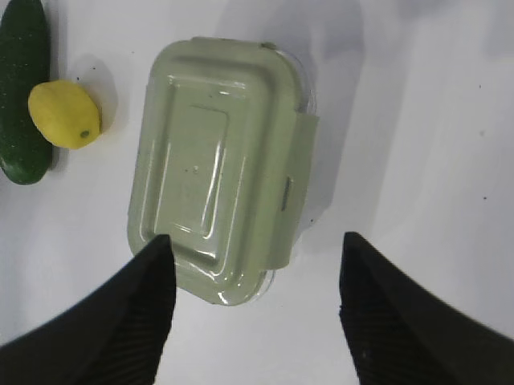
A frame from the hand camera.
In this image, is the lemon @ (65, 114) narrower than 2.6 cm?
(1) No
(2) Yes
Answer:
(1)
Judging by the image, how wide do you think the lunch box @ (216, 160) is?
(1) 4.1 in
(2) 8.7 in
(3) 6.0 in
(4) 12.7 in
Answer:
(1)
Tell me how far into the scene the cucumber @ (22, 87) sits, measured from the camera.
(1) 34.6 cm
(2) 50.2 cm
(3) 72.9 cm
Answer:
(1)
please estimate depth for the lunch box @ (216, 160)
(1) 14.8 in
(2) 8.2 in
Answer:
(2)
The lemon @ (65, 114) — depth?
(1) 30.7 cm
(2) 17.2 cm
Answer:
(1)
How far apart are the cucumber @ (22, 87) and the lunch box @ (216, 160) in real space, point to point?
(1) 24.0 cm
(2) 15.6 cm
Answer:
(1)
